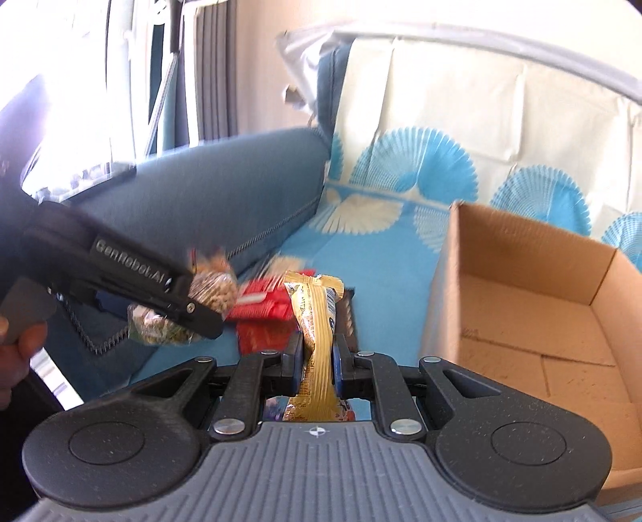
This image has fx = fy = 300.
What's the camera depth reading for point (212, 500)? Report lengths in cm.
3.6 cm.

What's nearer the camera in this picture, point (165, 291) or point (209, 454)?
Point (209, 454).

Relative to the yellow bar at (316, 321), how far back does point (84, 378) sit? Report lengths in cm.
7.1 cm.

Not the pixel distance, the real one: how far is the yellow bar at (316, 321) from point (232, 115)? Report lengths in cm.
103.0 cm.

